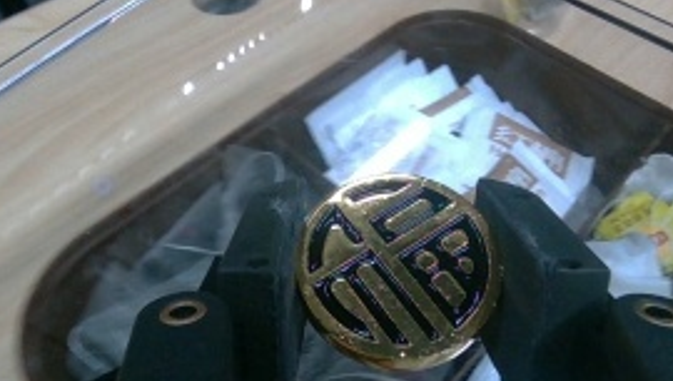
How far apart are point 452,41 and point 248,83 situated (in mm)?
126

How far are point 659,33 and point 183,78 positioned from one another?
0.318 m

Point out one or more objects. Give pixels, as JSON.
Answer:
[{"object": "clear lid", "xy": [61, 105]}, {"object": "round gold knob", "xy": [397, 272]}]

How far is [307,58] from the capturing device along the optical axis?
0.349 meters

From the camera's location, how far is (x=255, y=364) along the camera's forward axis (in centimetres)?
7.5

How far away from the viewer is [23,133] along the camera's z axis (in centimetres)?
30.9

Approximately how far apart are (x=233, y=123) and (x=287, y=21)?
0.099 meters

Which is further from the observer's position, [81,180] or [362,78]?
[81,180]

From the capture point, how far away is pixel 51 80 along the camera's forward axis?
0.336 meters

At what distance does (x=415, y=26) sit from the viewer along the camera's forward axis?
0.274 m

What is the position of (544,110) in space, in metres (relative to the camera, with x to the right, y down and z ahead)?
(0.108, -0.041, 0.281)

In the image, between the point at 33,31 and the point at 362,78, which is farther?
the point at 33,31

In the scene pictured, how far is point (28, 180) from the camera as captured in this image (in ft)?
0.948

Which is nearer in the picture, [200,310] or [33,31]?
[200,310]

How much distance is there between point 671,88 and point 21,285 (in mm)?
382

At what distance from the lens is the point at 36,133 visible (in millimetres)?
309

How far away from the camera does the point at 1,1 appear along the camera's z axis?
0.818m

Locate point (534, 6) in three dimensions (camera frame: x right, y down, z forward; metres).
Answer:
(0.129, -0.119, 0.353)
